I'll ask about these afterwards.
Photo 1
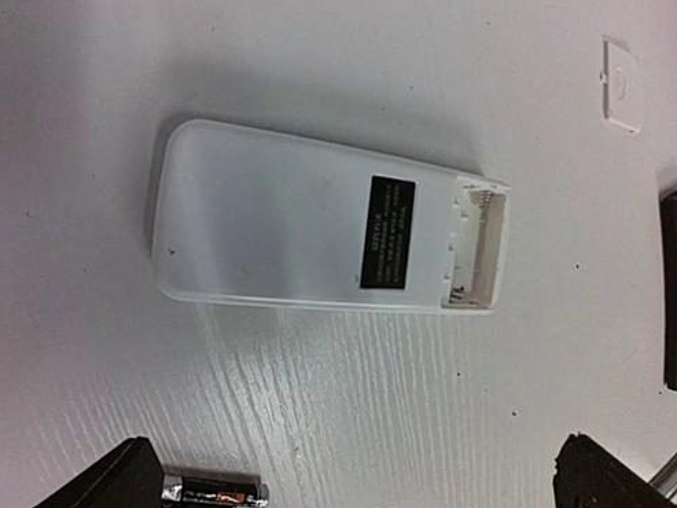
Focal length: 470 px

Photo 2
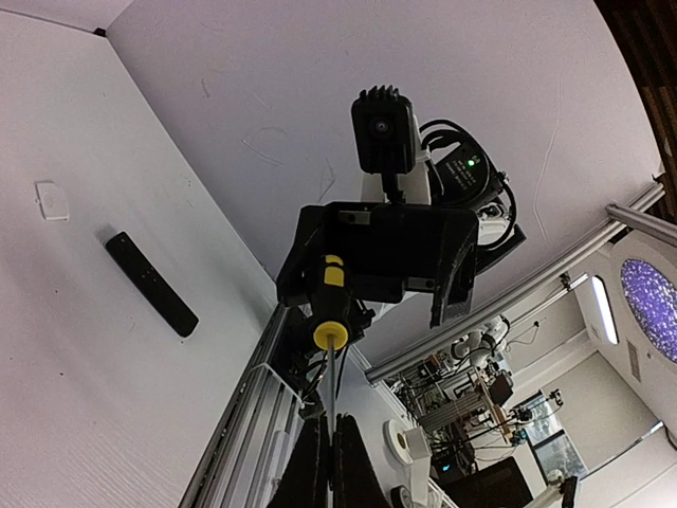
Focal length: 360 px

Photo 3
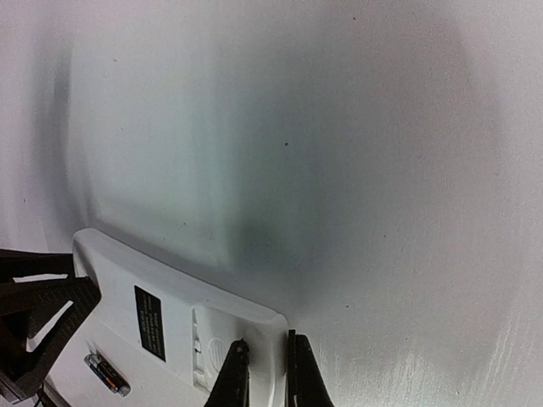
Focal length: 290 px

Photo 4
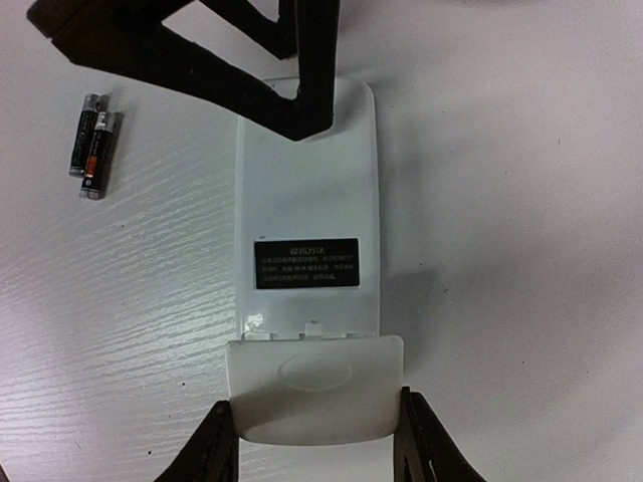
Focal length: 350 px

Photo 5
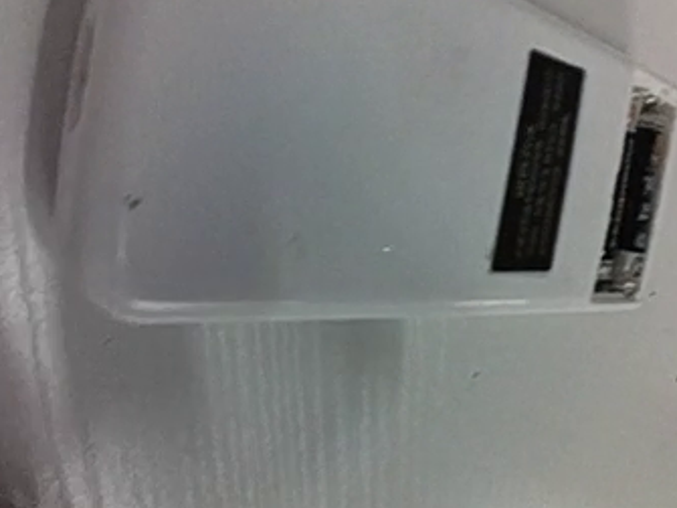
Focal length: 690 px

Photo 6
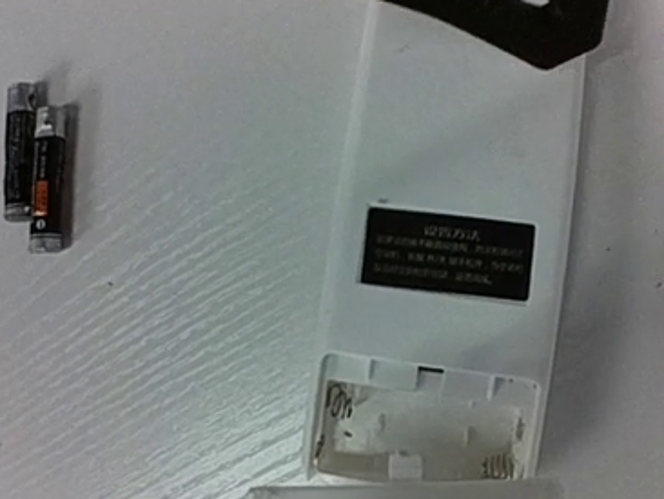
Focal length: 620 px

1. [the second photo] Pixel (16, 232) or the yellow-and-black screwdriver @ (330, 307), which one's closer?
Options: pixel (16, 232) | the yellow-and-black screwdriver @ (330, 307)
the yellow-and-black screwdriver @ (330, 307)
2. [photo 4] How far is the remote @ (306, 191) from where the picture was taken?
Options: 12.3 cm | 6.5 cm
12.3 cm
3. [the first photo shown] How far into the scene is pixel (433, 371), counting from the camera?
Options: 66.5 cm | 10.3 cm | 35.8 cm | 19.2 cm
19.2 cm
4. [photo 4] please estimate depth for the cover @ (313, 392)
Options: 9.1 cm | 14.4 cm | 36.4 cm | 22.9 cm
9.1 cm
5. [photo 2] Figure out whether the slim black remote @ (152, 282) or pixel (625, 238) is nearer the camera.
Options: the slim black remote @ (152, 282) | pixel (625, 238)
the slim black remote @ (152, 282)
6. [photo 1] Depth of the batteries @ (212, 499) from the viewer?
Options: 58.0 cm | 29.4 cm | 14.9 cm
14.9 cm
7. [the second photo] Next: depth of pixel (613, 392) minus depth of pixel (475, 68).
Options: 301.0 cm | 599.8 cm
301.0 cm
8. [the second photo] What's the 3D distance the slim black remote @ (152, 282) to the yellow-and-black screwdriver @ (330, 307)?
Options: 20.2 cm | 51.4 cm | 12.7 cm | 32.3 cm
32.3 cm
